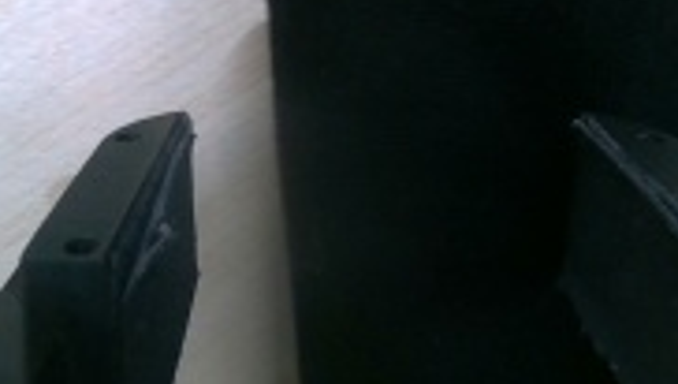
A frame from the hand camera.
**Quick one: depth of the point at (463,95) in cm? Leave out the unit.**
9.3

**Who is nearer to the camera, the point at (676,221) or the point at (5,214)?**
point at (676,221)

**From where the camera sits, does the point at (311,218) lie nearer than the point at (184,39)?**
yes

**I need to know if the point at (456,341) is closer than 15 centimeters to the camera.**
yes

